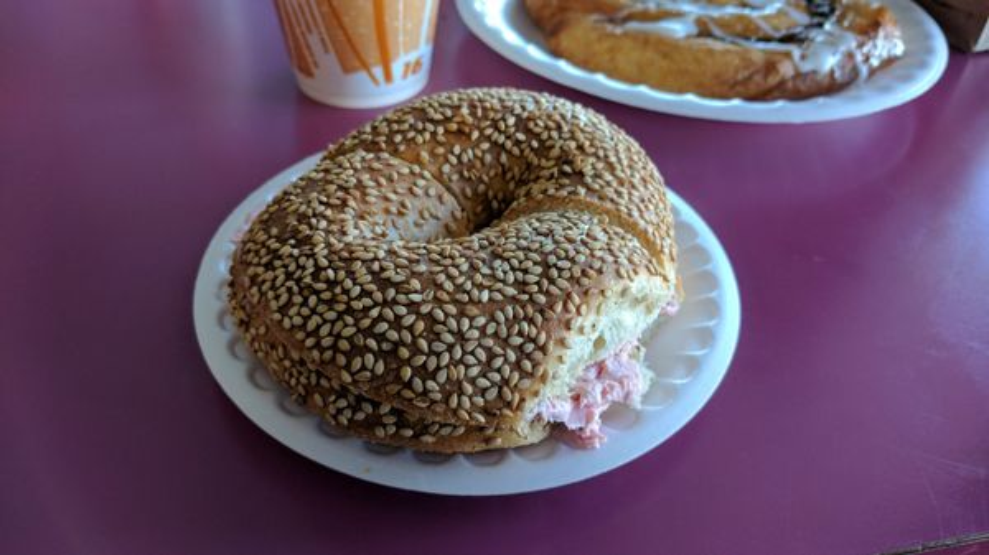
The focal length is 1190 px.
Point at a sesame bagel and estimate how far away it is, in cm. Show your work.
Pixel: (457, 267)
Edge pixels: (246, 340), (665, 195)
Apparent size = sqrt((665 - 246)**2 + (340 - 195)**2) = 443 px
Physical size ~ 11.8 cm
Depth = focal length * physical size / apparent size = 1190 * 11.8 / 443 = 31.7 cm
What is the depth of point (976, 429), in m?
0.343
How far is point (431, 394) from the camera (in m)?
0.295
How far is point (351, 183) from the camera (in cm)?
34.1
